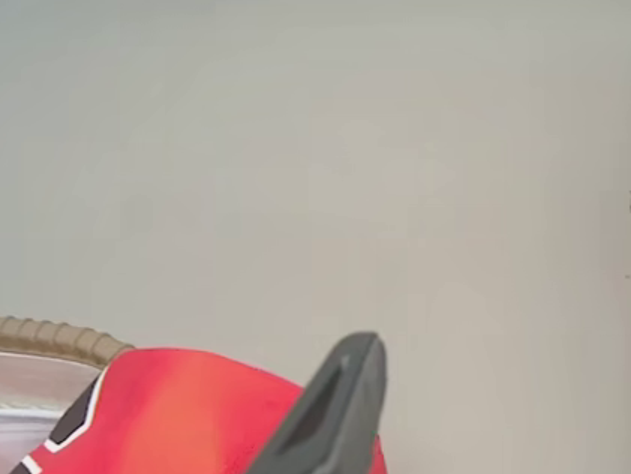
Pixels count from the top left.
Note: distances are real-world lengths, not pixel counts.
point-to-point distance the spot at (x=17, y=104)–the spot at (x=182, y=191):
15.2cm
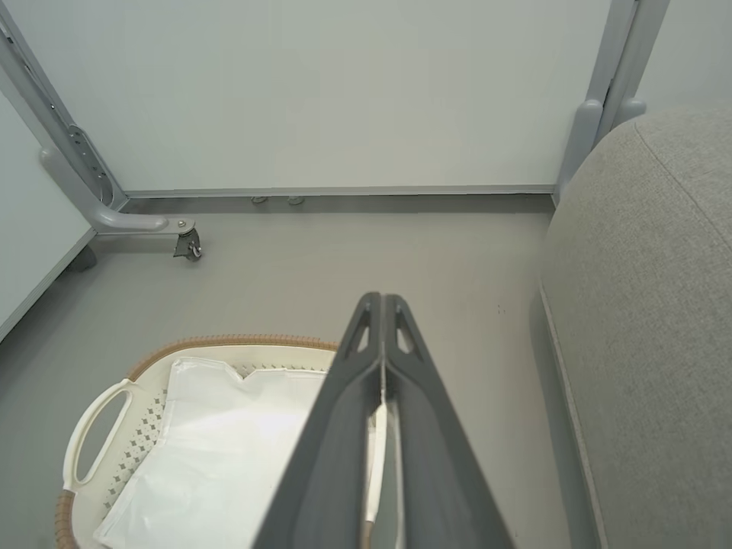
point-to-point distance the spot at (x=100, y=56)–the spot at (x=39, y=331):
51.1cm
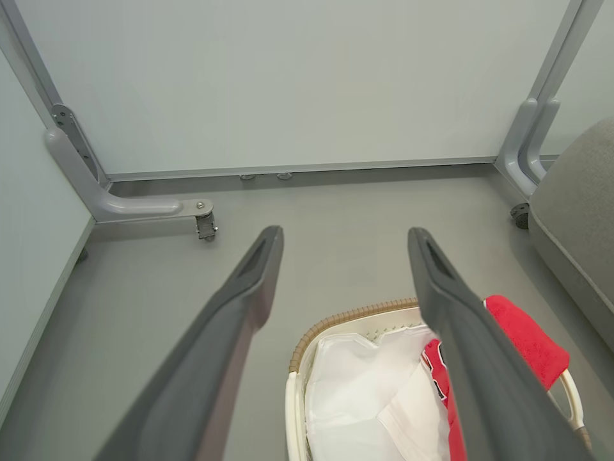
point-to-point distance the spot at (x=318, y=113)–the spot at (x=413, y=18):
24.0cm
